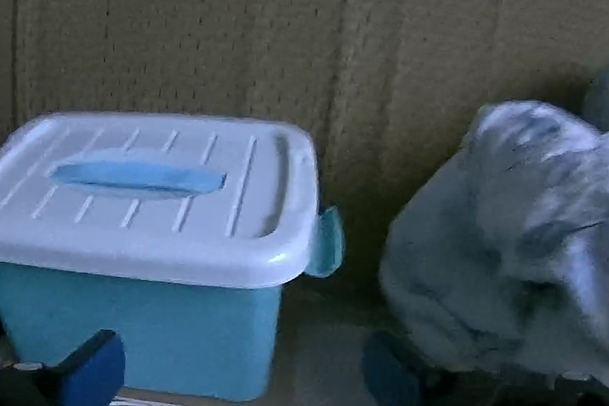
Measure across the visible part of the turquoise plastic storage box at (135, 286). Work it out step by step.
True span ~ 22.6 cm
Endpoints: (127, 385), (151, 116)
Apparent span = sqrt((151 - 127)**2 + (385 - 116)**2) = 270 px
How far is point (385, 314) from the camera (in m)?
0.493
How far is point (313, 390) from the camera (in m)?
0.413
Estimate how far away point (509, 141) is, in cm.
32.6
